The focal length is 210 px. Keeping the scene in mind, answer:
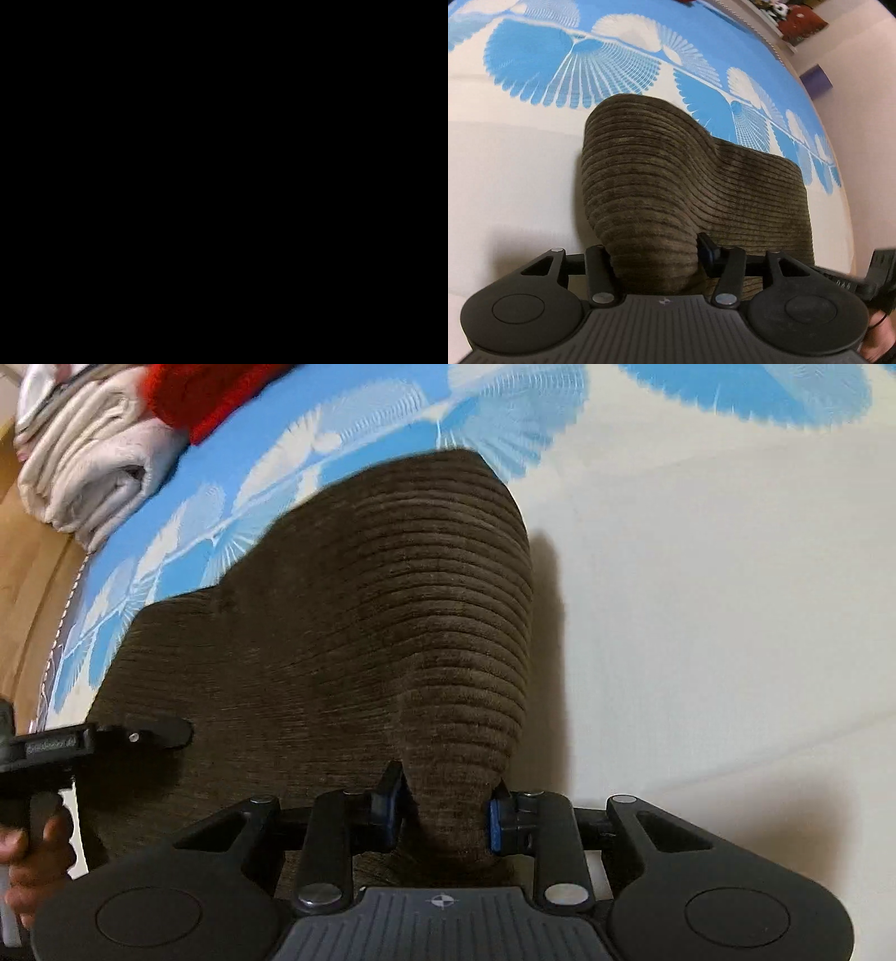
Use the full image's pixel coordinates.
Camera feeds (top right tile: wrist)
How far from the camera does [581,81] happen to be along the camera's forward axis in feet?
0.683

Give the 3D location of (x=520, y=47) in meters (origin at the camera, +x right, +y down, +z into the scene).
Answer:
(-0.186, -0.177, 0.170)

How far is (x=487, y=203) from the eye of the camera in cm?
12.5

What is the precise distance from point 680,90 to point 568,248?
26.5cm

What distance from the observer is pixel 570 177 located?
0.174 metres

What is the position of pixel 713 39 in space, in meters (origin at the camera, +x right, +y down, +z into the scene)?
(0.131, -0.415, 0.470)

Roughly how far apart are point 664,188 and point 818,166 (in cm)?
78.7

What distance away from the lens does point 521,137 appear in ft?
0.511

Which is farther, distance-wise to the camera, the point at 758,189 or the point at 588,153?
the point at 758,189

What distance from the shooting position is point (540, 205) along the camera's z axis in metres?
0.152

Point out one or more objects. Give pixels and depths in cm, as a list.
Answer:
- brown ribbed corduroy pants (672, 179): 13.3 cm
- blue-and-white patterned bed sheet (504, 168): 14.1 cm

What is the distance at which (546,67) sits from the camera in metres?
0.186

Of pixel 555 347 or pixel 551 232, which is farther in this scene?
pixel 551 232

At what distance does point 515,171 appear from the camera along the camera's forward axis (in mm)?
146

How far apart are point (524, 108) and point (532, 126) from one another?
0.085ft

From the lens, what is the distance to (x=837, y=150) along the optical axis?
1017mm

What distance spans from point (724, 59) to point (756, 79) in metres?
0.150

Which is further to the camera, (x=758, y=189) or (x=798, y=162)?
(x=798, y=162)
